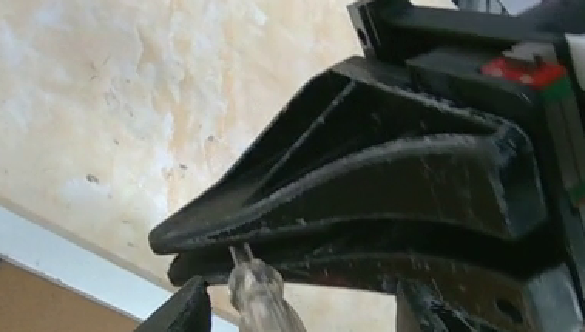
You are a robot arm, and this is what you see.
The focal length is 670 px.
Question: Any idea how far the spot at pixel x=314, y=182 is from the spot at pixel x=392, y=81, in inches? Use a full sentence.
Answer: distance from the spot at pixel x=314, y=182 to the spot at pixel x=392, y=81 is roughly 1.4 inches

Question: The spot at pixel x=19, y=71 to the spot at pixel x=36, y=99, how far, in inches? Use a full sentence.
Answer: The estimated distance from the spot at pixel x=36, y=99 to the spot at pixel x=19, y=71 is 0.6 inches.

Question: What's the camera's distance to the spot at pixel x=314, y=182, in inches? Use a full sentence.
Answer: The estimated depth of the spot at pixel x=314, y=182 from the camera is 6.8 inches.

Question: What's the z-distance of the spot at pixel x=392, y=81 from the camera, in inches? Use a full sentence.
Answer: From where the picture was taken, the spot at pixel x=392, y=81 is about 7.0 inches away.

